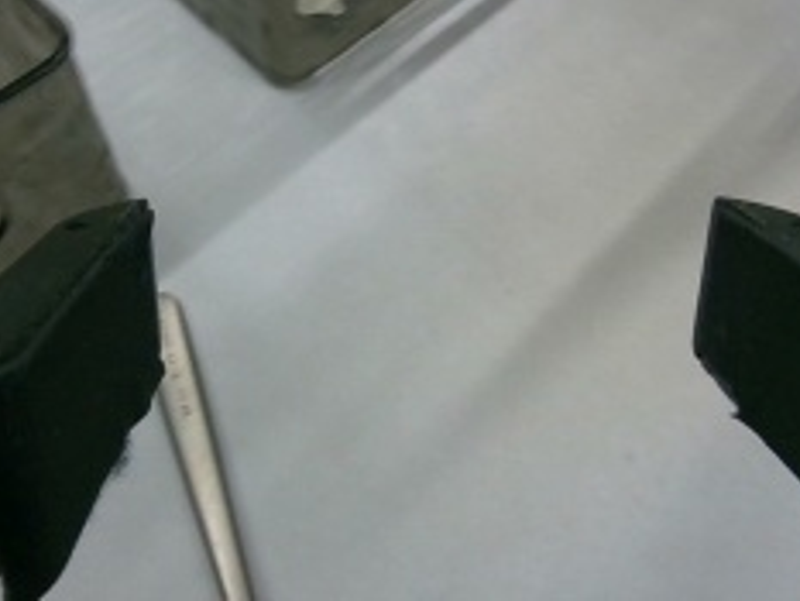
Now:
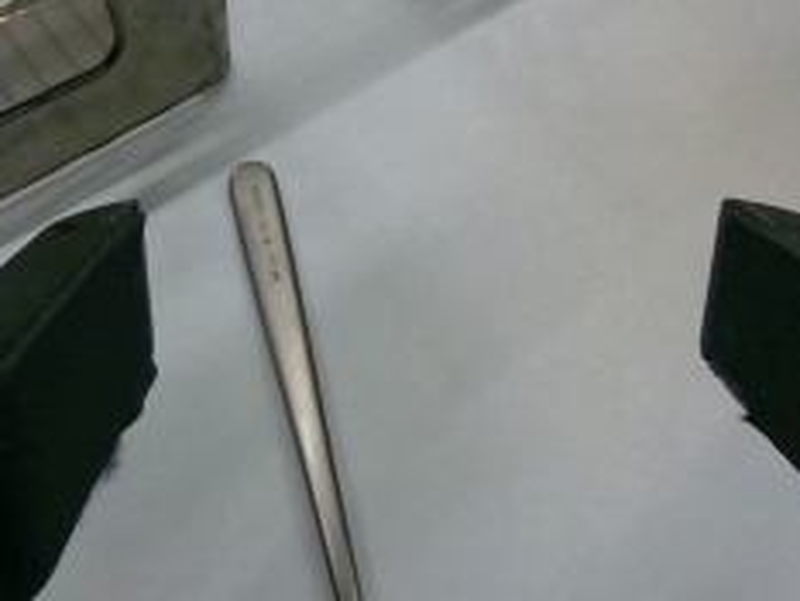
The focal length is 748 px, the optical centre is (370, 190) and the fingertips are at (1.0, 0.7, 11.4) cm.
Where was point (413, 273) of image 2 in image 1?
[319, 384]
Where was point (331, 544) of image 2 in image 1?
out of view
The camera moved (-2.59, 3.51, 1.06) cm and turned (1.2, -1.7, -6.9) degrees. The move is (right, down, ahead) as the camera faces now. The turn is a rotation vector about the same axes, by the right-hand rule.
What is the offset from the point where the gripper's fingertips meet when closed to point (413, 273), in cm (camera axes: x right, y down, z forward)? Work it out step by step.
In image 1: (319, 384)
Lens distortion: small
Corrected for the turn = (319, 384) rotated by (-1.2, 1.7, 6.9) degrees = (317, 394)
Shift in y = 394 - 273 = 121 px
Pixels from centre = 394 - 190 = 204 px
Depth = (focal length * move down - pixels from centre * move ahead) / shift = (748 * 3.51 - 204 * 1.06) / 121 = (2625.48 - 216.24) / 121 = 2409.24 / 121 = 19.9 cm
Right of the camera = (x - centre x) * depth / focal length = (413 - 370) * 19.9 / 748 = 1.1 cm
Down from the camera = (y - centre y) * depth / focal length = (273 - 190) * 19.9 / 748 = 2.2 cm
Offset = (right, down, depth) - fingertips = (1.1, 2.2, 19.9) - (1.0, 0.7, 11.4) = (0.1, 1.5, 8.5) cm
Would closing now pinch that exact spot? no
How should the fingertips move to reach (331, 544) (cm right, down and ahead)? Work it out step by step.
In image 1: out of view, so can't triangulate
Depth: about 16.1 cm
Right of the camera = (x - centre x) * depth / focal length = (331 - 370) * 16.1 / 748 = -0.8 cm
Down from the camera = (y - centre y) * depth / focal length = (544 - 190) * 16.1 / 748 = 7.6 cm
Offset = (right, down, depth) - fingertips = (-0.8, 7.6, 16.1) - (1.0, 0.7, 11.4) = (-1.8, 6.9, 4.7) cm
Would closing now pinch that exact spot? no
